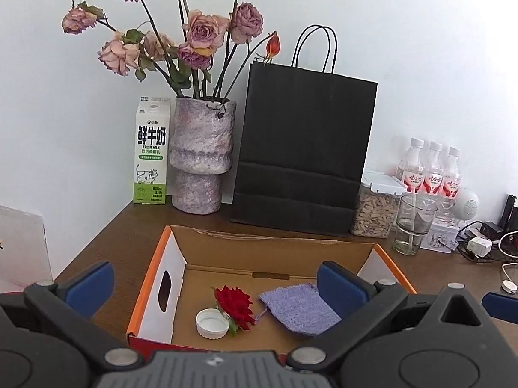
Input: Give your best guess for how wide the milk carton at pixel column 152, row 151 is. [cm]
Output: roughly 7.2 cm
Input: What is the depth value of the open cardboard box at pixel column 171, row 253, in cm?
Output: roughly 43.1 cm
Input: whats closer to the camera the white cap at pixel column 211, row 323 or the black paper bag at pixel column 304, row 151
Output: the white cap
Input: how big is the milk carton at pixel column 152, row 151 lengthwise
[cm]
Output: roughly 23.5 cm
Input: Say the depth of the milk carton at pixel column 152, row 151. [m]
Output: roughly 0.668 m
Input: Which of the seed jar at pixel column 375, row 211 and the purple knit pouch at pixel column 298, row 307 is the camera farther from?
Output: the seed jar
